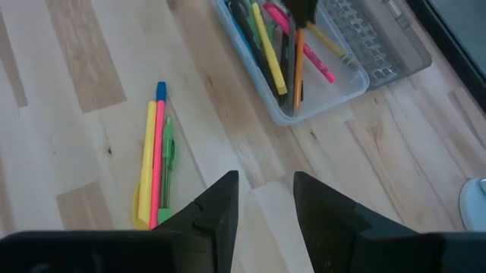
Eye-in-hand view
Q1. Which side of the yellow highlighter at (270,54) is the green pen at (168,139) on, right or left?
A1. Left.

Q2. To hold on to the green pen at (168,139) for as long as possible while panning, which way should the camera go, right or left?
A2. Left.

